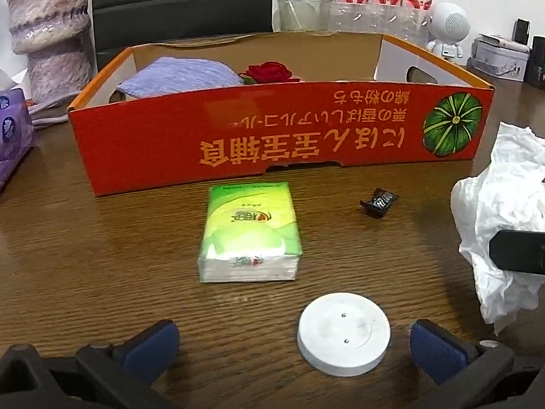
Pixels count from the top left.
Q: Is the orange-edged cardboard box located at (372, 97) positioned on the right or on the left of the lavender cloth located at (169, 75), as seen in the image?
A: Right
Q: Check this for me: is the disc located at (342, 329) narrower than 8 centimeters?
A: Yep
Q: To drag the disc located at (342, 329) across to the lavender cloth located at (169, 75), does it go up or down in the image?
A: Up
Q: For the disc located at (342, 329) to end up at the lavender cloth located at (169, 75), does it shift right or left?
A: Left
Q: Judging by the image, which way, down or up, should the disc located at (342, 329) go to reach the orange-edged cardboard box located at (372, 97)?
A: Up
